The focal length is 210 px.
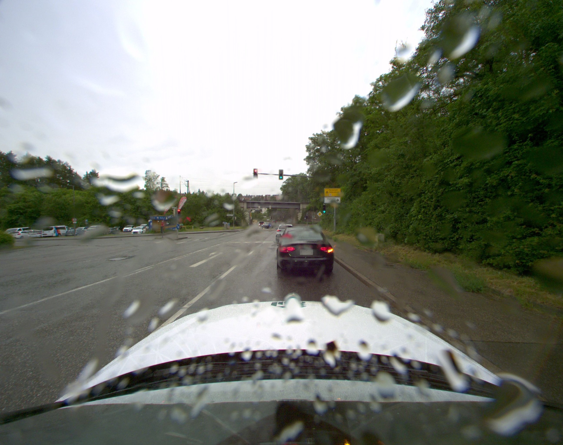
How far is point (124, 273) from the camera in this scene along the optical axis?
6.67 m

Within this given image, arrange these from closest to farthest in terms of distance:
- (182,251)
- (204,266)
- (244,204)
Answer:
(204,266)
(182,251)
(244,204)

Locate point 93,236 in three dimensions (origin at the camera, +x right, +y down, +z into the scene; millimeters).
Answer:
(-30449, 2342, 33423)

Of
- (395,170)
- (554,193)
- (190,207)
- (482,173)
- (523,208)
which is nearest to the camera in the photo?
(554,193)

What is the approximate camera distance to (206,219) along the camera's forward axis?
194 ft

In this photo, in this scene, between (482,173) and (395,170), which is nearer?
(482,173)

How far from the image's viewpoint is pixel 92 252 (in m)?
12.6

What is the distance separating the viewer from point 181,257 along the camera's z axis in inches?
384

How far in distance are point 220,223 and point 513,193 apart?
61020 millimetres

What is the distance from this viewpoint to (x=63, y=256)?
37.7 feet

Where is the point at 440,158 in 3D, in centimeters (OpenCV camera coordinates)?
(524, -207, 710)

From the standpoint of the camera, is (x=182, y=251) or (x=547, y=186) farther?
(x=182, y=251)

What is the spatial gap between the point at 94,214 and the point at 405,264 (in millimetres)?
70411

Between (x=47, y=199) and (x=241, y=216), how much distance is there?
5146 cm

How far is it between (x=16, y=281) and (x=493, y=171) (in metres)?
13.3

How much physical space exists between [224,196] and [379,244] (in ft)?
200

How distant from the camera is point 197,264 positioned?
7897mm

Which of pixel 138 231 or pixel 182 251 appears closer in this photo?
pixel 182 251

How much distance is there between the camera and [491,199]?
17.6 feet

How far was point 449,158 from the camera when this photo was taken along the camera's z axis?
19.4 feet

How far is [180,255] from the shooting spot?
10.4 metres

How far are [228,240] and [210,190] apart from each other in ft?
182

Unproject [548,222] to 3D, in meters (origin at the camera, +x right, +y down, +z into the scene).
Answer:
(5.54, 0.03, 4.44)
